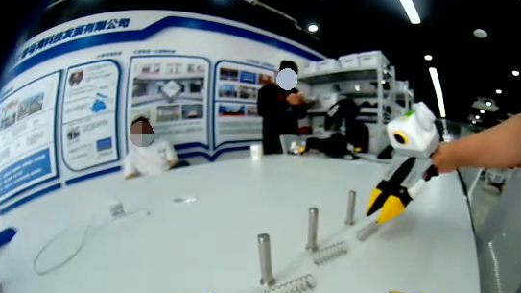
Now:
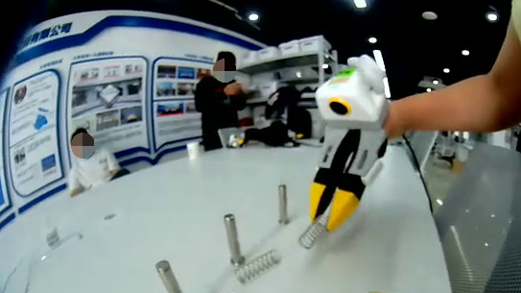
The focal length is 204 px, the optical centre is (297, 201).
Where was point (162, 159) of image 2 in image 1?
[220, 157]
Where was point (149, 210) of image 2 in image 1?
[219, 199]
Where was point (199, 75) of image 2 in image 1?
[260, 81]
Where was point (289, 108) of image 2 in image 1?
[347, 120]
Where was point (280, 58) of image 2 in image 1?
[340, 70]
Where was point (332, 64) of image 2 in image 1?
[390, 80]
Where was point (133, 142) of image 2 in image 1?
[193, 137]
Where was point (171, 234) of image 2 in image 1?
[245, 221]
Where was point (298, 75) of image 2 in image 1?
[357, 89]
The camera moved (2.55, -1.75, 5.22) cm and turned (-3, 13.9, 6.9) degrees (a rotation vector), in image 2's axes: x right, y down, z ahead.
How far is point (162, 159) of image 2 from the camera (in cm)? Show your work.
In image 1: (220, 157)
Lens distortion: too large to triangulate
Estimated depth ~ 194.6 cm
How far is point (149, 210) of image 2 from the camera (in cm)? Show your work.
In image 1: (219, 199)
Lens distortion: too large to triangulate
Estimated depth ~ 34.8 cm
